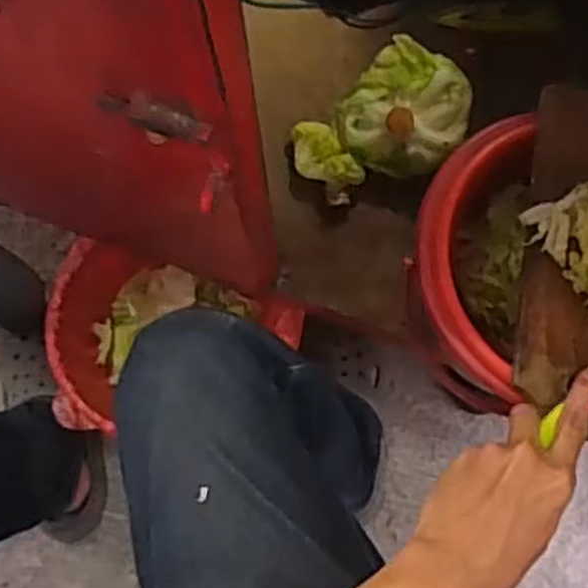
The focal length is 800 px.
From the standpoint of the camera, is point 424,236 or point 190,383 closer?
point 190,383

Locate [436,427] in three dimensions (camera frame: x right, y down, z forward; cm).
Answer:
(19.0, 17.4, 106.7)

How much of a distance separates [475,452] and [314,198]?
0.41 m

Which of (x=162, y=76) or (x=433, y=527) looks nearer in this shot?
(x=162, y=76)

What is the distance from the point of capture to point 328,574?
0.51 meters

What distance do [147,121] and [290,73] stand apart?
46.8cm

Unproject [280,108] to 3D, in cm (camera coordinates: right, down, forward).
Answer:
(-1.5, -20.8, 88.1)

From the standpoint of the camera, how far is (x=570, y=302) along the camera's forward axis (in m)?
0.60

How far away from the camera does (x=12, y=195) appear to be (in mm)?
860

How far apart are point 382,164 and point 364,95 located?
74 millimetres

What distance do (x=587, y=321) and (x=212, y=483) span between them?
299 mm

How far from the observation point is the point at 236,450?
0.54 meters

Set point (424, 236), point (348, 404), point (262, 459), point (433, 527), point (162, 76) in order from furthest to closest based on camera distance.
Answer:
1. point (348, 404)
2. point (424, 236)
3. point (262, 459)
4. point (433, 527)
5. point (162, 76)

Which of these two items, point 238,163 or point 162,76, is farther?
point 238,163

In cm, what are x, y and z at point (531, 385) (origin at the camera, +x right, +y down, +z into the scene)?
(17.6, 6.7, 59.0)

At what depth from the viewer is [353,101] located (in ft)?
2.69

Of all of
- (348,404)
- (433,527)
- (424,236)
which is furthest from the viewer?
(348,404)

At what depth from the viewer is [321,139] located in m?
0.84

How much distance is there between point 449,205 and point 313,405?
0.836ft

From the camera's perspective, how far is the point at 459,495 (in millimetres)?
485

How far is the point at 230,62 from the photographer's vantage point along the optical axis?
0.39m

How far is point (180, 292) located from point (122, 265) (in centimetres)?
7.5

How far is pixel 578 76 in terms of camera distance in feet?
3.03
